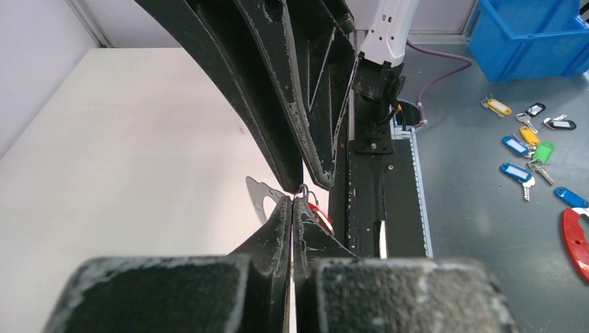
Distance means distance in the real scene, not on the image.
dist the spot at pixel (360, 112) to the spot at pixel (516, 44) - 0.321 metres
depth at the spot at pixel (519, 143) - 0.550 metres
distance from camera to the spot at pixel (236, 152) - 0.598 metres
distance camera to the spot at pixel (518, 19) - 0.671 metres
